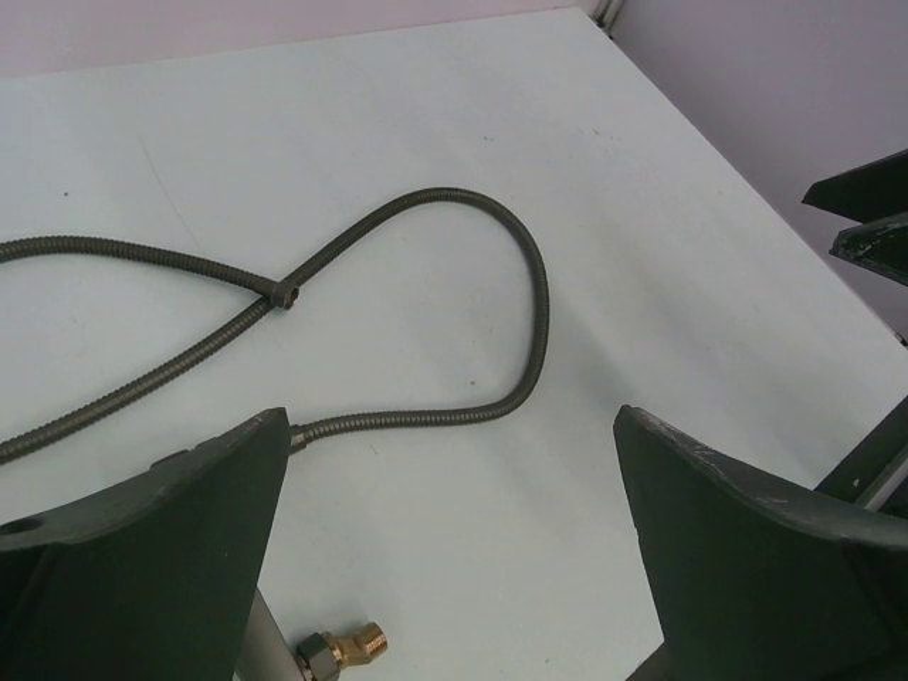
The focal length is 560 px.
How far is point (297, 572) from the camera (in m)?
0.371
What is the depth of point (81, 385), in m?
0.390
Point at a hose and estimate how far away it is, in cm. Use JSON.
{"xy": [278, 294], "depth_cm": 44.3}
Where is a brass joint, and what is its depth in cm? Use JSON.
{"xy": [358, 649], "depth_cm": 34.1}
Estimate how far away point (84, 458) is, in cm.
36.8
